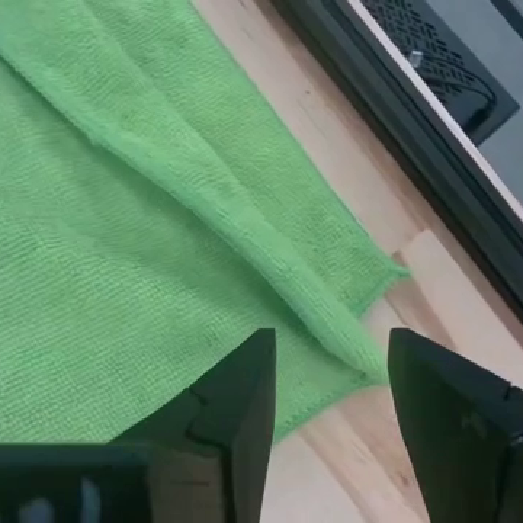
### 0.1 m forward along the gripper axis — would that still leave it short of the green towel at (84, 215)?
no

